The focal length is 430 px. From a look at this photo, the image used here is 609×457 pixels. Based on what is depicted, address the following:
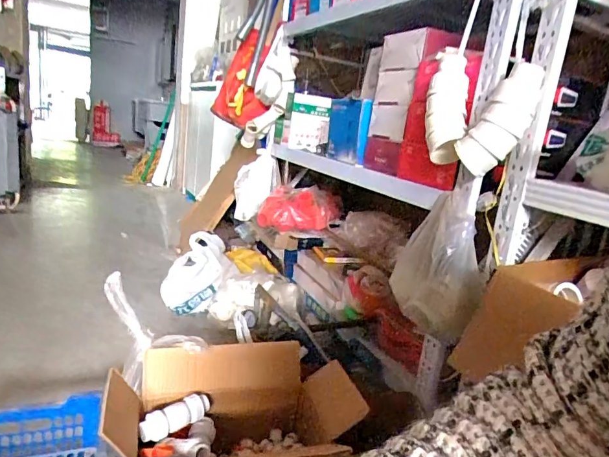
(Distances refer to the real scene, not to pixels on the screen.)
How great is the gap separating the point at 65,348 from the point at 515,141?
1239mm

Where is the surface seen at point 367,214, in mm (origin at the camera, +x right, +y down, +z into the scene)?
(241, -55, 1664)

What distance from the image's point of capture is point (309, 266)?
1.48 m

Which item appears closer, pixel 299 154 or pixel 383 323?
pixel 383 323

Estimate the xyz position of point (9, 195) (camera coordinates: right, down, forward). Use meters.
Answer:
(-1.578, -0.177, 2.327)

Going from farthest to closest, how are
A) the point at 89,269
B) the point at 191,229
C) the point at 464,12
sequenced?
the point at 191,229 → the point at 89,269 → the point at 464,12

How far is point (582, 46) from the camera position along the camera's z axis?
3.265 feet

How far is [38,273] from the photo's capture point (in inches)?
66.74

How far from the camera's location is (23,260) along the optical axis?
168.0cm

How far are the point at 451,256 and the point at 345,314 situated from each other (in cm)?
48.9

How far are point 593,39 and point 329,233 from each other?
0.97 metres

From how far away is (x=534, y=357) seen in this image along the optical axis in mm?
290

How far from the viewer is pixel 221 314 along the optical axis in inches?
55.97

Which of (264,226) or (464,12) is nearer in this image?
(464,12)

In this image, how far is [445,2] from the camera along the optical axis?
3.596ft

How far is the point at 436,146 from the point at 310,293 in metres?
0.75

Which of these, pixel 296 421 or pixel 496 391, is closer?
pixel 496 391

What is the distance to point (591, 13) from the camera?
977 millimetres

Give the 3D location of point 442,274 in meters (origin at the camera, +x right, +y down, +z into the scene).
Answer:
(0.285, 0.095, 0.888)

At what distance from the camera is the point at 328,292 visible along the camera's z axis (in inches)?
53.71

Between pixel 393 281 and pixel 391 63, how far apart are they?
653mm

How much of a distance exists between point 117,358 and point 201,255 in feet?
1.47

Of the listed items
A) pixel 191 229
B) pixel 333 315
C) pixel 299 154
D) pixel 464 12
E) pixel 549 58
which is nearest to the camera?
pixel 549 58
